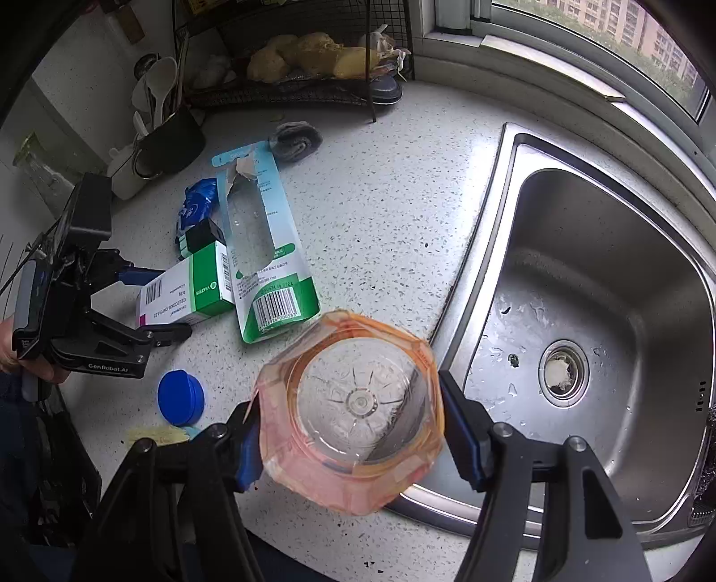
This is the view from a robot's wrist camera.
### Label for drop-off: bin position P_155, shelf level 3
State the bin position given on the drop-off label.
The bin position is P_155.

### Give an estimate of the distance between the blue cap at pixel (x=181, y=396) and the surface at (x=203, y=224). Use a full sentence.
A straight line from the blue cap at pixel (x=181, y=396) to the surface at (x=203, y=224) would be 15.4cm long.

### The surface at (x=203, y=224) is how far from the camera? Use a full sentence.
From the lens, the surface at (x=203, y=224) is about 21.8cm away.

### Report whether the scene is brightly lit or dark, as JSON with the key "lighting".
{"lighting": "brightly lit"}

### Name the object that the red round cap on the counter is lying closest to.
The cap is blue, not red.

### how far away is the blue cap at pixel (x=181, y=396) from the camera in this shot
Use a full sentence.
Measured from the camera, the blue cap at pixel (x=181, y=396) is 17.4cm away.

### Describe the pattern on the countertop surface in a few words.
White with small dark speckles

